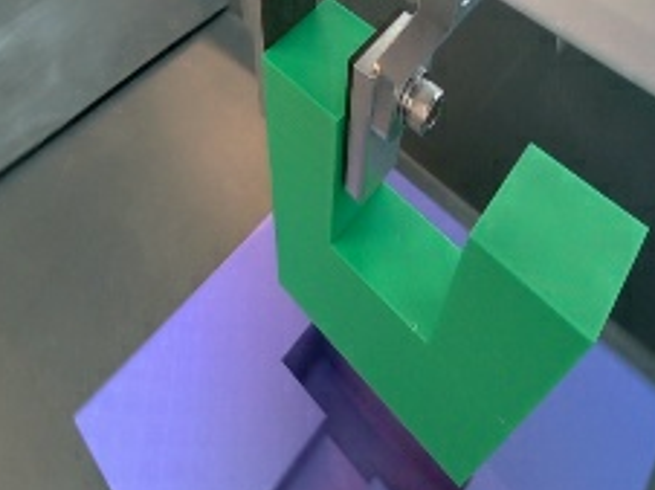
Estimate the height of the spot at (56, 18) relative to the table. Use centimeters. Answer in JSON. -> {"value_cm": 5.1}
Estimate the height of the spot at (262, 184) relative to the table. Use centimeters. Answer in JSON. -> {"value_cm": 0.0}
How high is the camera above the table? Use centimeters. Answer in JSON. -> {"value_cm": 29.2}
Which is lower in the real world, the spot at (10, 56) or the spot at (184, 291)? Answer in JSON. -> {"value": "spot at (184, 291)"}
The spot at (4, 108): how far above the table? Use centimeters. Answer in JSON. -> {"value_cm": 2.9}
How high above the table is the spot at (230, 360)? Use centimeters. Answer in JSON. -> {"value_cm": 5.3}
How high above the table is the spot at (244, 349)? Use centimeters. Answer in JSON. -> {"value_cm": 5.3}
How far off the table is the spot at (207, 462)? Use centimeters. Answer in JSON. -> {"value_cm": 5.3}
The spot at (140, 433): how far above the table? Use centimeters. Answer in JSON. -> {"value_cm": 5.3}
